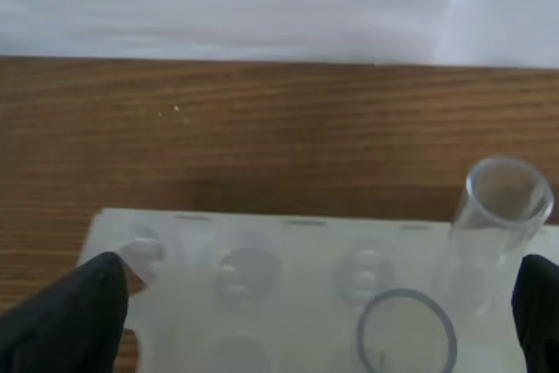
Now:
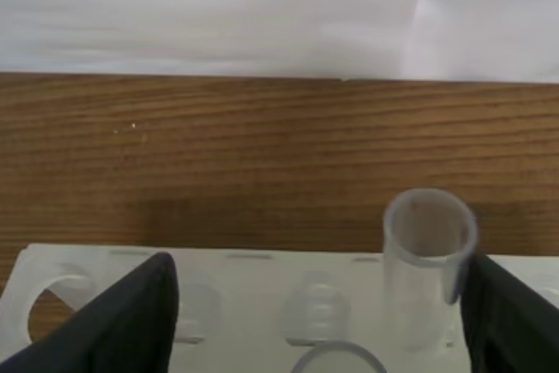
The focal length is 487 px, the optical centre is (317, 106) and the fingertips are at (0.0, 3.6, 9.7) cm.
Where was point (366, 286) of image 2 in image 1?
[411, 254]
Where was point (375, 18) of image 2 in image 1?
[408, 5]
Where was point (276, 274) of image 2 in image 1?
[329, 240]
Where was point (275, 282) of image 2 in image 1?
[327, 248]
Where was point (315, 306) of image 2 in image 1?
[361, 273]
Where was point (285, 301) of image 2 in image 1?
[336, 267]
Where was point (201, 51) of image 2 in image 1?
[239, 37]
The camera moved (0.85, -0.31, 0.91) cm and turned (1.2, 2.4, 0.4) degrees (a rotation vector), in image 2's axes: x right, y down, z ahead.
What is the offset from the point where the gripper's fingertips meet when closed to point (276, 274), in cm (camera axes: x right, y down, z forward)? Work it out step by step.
In image 1: (329, 240)
Lens distortion: small
Without the rotation = (329, 240) rotated by (-1.2, -2.4, -0.4) degrees = (310, 251)
Disparity in x = 310 - 276 = 34 px
Pixels from centre = 310 - 317 = -7 px
Depth = (focal length * move right - pixels from centre * move ahead) / disparity = (487 * 0.85 - (-7) * 0.91) / 34 = (413.95 - (-6.37)) / 34 = 420.32 / 34 = 12.4 cm
Right of the camera = (x - centre x) * depth / focal length = (276 - 317) * 12.4 / 487 = -1.0 cm
Down from the camera = (y - centre y) * depth / focal length = (274 - 106) * 12.4 / 487 = 4.3 cm
From the fingertips = (right, down, depth) - fingertips = (-1.0, 4.3, 12.4) - (0.0, 3.6, 9.7) = (-1.0, 0.7, 2.7) cm
Would closing now pinch that exact spot? no
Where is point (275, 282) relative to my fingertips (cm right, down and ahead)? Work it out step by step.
In image 1: (327, 248)
Lens distortion: small
Without the rotation = (327, 248) rotated by (-1.2, -2.4, -0.4) degrees = (308, 259)
Disparity in x = 308 - 275 = 33 px
Pixels from centre = 308 - 317 = -9 px
Depth = (focal length * move right - pixels from centre * move ahead) / disparity = (487 * 0.85 - (-9) * 0.91) / 33 = (413.95 - (-8.19)) / 33 = 422.14 / 33 = 12.8 cm
Right of the camera = (x - centre x) * depth / focal length = (275 - 317) * 12.8 / 487 = -1.1 cm
Down from the camera = (y - centre y) * depth / focal length = (282 - 106) * 12.8 / 487 = 4.6 cm
From the fingertips = (right, down, depth) - fingertips = (-1.1, 4.6, 12.8) - (0.0, 3.6, 9.7) = (-1.1, 1.0, 3.1) cm
Would closing now pinch that exact spot? no
